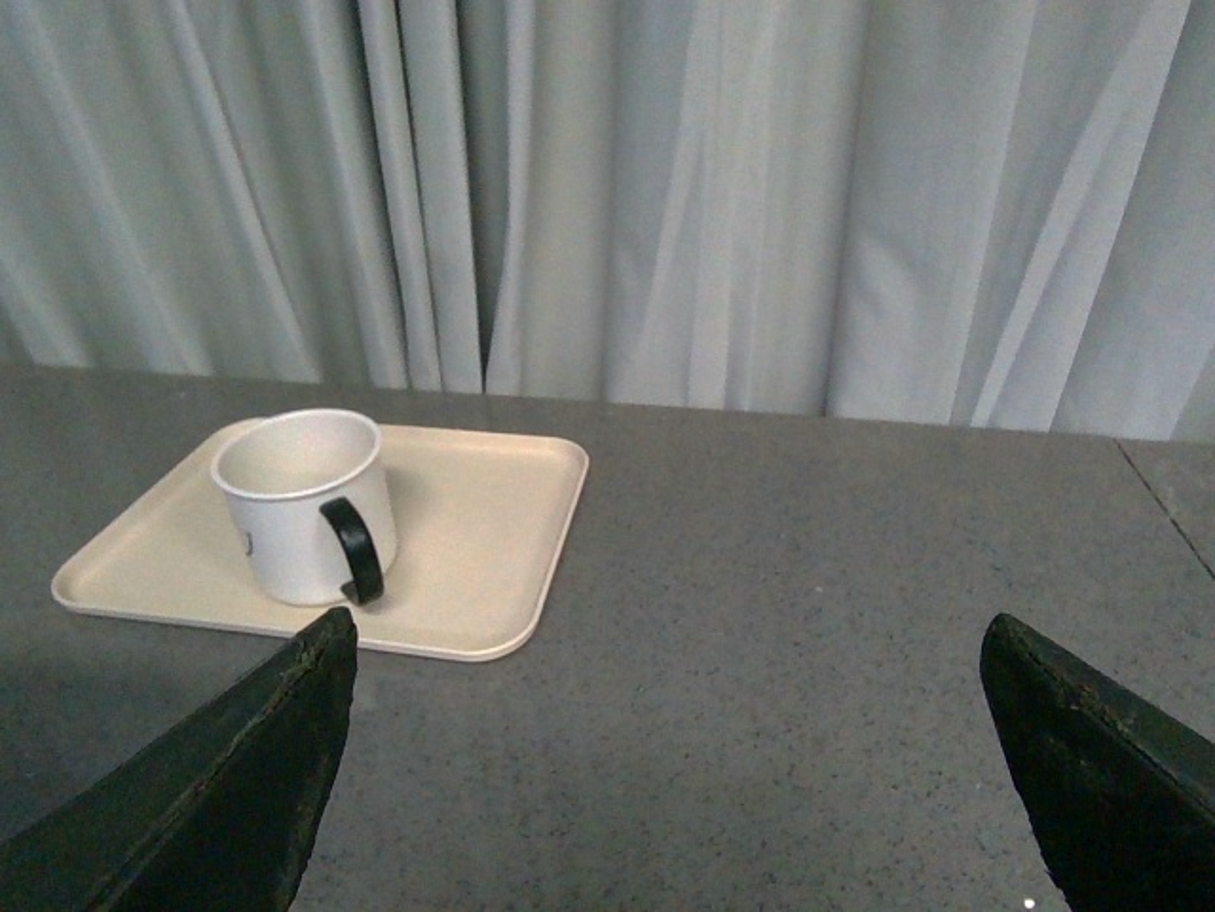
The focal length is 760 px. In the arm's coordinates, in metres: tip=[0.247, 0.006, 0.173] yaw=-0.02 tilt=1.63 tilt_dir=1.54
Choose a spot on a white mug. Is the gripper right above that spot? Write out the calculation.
White mug: at (317, 527)
Where the gripper would land: below the picture
Error right in the picture ~ -0.163 m
Error up in the picture ~ 0.262 m
Picture right, in the arm's axes = (cos(yaw), sin(yaw)) = (cos(-0.02), sin(-0.02)) = (1.000, -0.020)
Picture up, in the arm's axes = (-sin(yaw), cos(yaw)) = (0.020, 1.000)
Move = error right * picture right + error up * picture up = -0.163 * (1.000, -0.020) + 0.262 * (0.020, 1.000) = (-0.158, 0.265) m
Goal = tip + move = (0.247, 0.006) + (-0.158, 0.265) = (0.089, 0.271) m
Length of the move = sqrt((-0.158)**2 + 0.265**2) = 0.309 m
Lined up (within 0.02 m)? 0.309 >= 0.02, so no
